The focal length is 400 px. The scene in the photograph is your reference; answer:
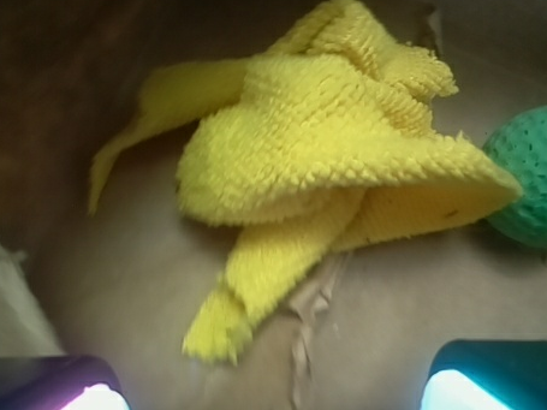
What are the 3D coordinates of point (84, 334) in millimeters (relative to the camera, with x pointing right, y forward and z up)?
(-55, 109, -37)

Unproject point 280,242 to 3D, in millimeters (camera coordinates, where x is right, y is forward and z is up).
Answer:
(2, 96, -9)

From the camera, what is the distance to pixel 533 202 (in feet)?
0.34

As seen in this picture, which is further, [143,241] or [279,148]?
[143,241]

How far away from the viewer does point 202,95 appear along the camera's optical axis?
4.38 inches

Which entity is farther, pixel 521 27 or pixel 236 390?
pixel 521 27

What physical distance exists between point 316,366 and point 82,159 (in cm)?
9.6

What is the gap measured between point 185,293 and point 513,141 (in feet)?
0.33

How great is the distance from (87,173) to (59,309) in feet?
0.14

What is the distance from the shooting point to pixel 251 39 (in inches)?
5.42

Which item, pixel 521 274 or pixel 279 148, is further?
pixel 521 274

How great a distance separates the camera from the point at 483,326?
4.63 inches

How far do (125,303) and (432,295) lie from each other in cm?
9.2

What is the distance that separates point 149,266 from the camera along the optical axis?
0.379 feet

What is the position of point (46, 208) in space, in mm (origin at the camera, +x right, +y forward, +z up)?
(-69, 116, -1)

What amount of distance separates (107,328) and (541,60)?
17.0cm

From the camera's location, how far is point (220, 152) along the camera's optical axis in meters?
0.09

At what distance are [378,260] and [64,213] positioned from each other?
98 millimetres

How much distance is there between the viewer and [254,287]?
0.09 metres

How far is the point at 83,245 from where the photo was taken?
116mm

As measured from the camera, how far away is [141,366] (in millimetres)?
106
